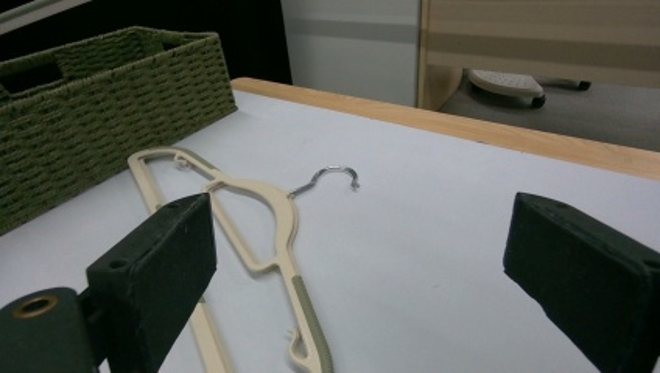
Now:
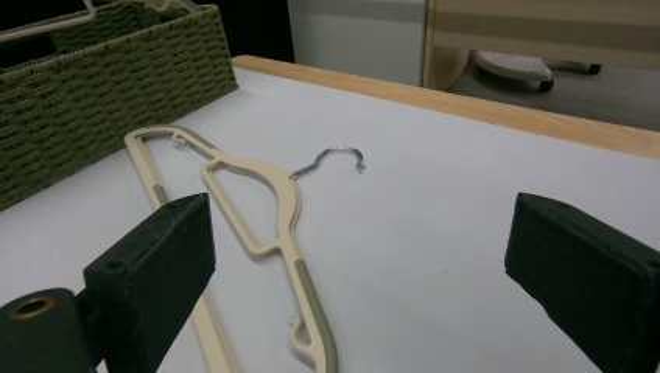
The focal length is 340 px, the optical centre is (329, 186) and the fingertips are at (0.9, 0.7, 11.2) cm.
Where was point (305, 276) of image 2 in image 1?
[302, 291]
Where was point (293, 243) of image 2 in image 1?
[290, 259]
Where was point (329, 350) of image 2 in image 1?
[325, 362]
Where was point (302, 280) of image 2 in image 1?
[299, 295]
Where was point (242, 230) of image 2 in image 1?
[241, 248]
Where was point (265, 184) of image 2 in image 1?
[263, 203]
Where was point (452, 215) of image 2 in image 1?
[444, 230]
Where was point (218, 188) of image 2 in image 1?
[219, 208]
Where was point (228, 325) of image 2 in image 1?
[228, 340]
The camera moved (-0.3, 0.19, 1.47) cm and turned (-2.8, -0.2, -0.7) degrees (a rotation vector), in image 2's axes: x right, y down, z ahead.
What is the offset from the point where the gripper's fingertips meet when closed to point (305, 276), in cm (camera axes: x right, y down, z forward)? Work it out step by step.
In image 1: (302, 291)
Lens distortion: small
With the camera's turn undone = (302, 291) rotated by (2.8, 0.2, 0.7) degrees = (302, 273)
Parallax in x = 302 - 305 = -3 px, too small to triangulate
Estimated depth ≈ 24.9 cm
Right of the camera = (x - centre x) * depth / focal length = (305 - 329) * 24.9 / 340 = -1.8 cm
Down from the camera = (y - centre y) * depth / focal length = (276 - 186) * 24.9 / 340 = 6.6 cm
Offset = (right, down, depth) - fingertips = (-1.8, 6.6, 24.9) - (0.9, 0.7, 11.2) = (-2.7, 5.9, 13.7) cm
Would the fingertips close on that exact spot? no
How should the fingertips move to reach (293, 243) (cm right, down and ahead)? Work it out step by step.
In image 1: (290, 259)
Lens distortion: small
With the camera's turn undone = (290, 259) rotated by (2.8, 0.2, 0.7) degrees = (291, 241)
Parallax in x = 291 - 293 = -2 px, too small to triangulate
Estimated depth ≈ 27.6 cm
Right of the camera = (x - centre x) * depth / focal length = (293 - 329) * 27.6 / 340 = -2.9 cm
Down from the camera = (y - centre y) * depth / focal length = (243 - 186) * 27.6 / 340 = 4.6 cm
Offset = (right, down, depth) - fingertips = (-2.9, 4.6, 27.6) - (0.9, 0.7, 11.2) = (-3.8, 3.9, 16.4) cm
Would the fingertips close on that exact spot? no
